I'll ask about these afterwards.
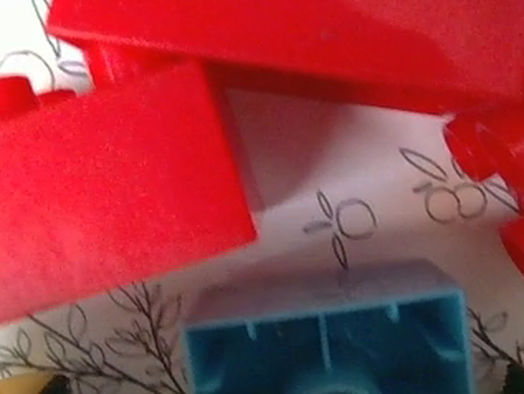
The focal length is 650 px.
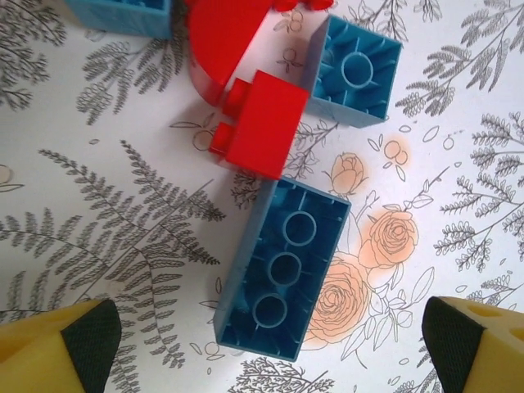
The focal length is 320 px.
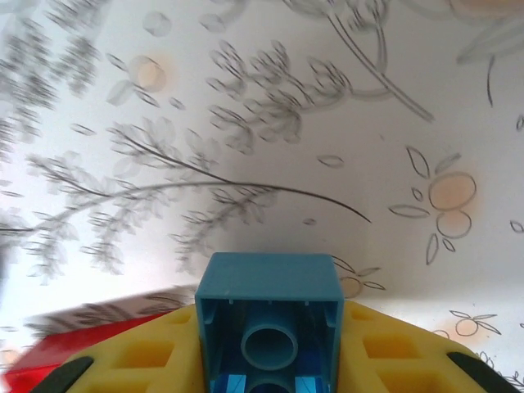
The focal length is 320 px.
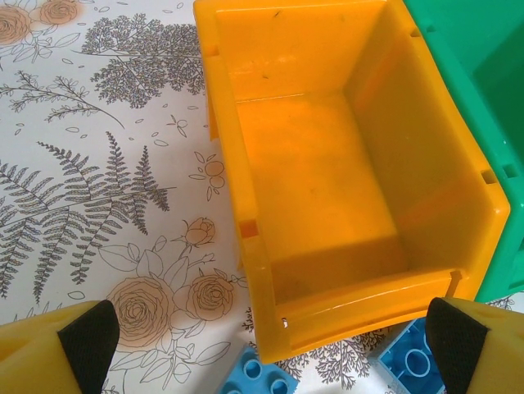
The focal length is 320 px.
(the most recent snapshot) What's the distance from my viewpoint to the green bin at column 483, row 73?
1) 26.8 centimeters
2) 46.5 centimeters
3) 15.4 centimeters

1) 26.8 centimeters

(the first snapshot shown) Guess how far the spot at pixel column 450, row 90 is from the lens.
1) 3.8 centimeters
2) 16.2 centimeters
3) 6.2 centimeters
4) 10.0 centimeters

3) 6.2 centimeters

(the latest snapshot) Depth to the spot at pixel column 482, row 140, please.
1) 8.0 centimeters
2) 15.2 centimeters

2) 15.2 centimeters

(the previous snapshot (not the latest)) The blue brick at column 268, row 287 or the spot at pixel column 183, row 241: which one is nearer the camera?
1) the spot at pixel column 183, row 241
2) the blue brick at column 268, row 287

2) the blue brick at column 268, row 287

